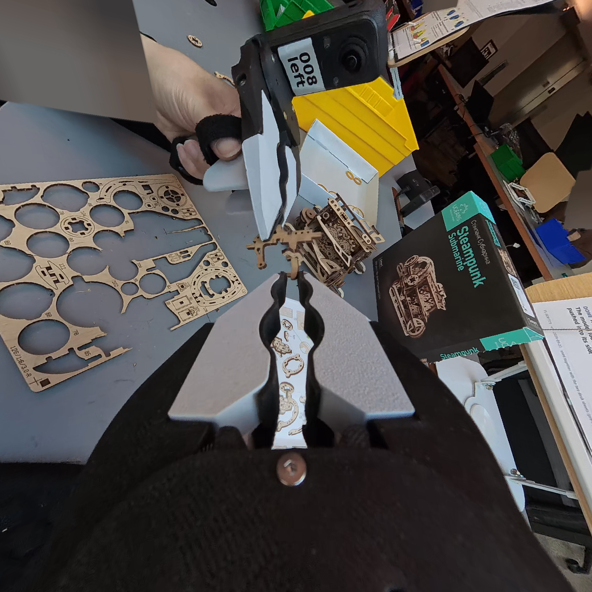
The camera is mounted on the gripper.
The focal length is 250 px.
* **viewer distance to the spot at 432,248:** 33.7 centimeters
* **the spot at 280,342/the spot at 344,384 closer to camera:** the spot at 344,384
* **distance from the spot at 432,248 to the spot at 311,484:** 35.6 centimeters
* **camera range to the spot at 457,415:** 6.4 centimeters
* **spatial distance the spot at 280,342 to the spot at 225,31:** 63.7 centimeters
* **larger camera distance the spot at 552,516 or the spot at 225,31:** the spot at 552,516
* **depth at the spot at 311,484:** 4.8 centimeters
